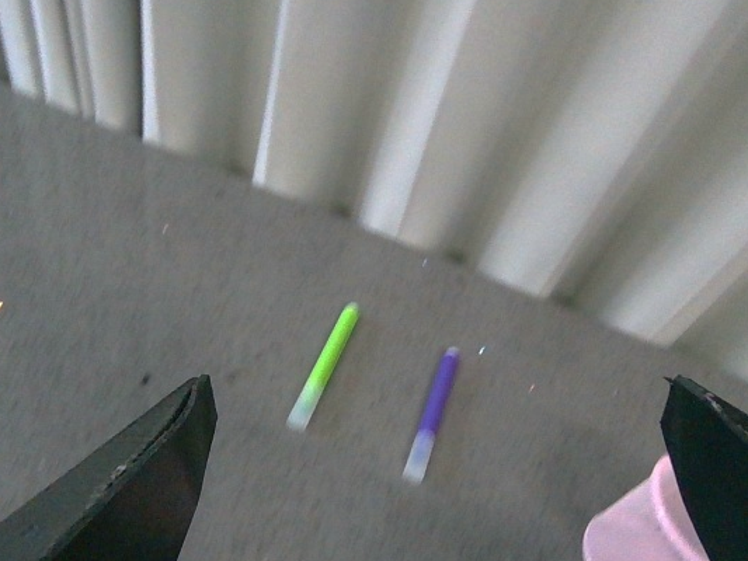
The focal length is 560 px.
**Question:** From the camera's view, is the claim 'the purple pen at x=417, y=463 is not right of the pink cup at x=644, y=554' mistaken?
**Answer:** No.

**Question:** Suppose the image is rotated 180 degrees. Which of the purple pen at x=417, y=463 or the pink cup at x=644, y=554 would end up nearer the top edge?
**Answer:** The pink cup.

**Question:** After a horizontal flip of the picture, which one should I tell a viewer is the rightmost, the pink cup at x=644, y=554 or the purple pen at x=417, y=463?
**Answer:** The purple pen.

